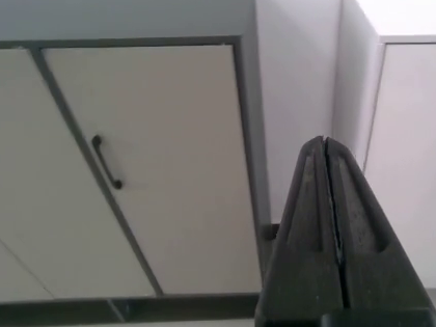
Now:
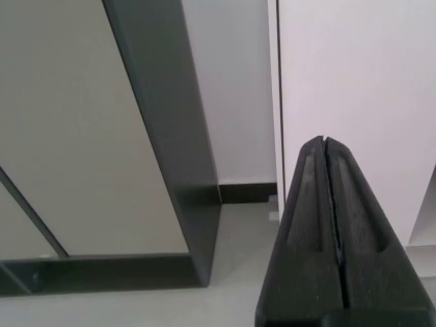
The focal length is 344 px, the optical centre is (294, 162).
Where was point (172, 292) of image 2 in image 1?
[242, 321]
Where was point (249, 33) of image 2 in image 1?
[317, 111]
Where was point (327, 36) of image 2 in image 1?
[409, 156]
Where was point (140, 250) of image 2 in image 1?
[226, 291]
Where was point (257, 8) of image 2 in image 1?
[327, 93]
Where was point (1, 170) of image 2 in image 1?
[135, 238]
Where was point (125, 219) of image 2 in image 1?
[221, 270]
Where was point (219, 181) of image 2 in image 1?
[274, 220]
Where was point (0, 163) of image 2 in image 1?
[136, 233]
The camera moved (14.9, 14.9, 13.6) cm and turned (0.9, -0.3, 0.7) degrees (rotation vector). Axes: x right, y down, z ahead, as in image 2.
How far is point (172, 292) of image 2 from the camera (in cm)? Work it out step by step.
Match in image 1: (242, 321)
Lens distortion: small
Corrected for the turn = (242, 321) rotated by (-0.9, 0.3, -0.7) degrees = (245, 328)
Disparity in x = 245 - 172 = 73 px
Pixels from centre = 245 - 294 = -49 px
Depth = (focal length · move right - pixels from centre · move ahead) / disparity = (344 · 14.9 - (-49) · 13.6) / 73 = (5125.6 - (-666.4)) / 73 = 5792 / 73 = 79.3 cm
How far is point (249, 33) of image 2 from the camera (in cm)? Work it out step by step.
Match in image 1: (317, 111)
Lens distortion: small
Corrected for the turn = (317, 111) rotated by (-0.9, 0.3, -0.7) degrees = (318, 116)
Disparity in y = 116 - 33 = 83 px
Pixels from centre = 116 - 162 = -46 px
Depth = (focal length · move down - pixels from centre · move ahead) / disparity = (344 · 14.9 - (-46) · 13.6) / 83 = (5125.6 - (-625.6)) / 83 = 5751.2 / 83 = 69.3 cm
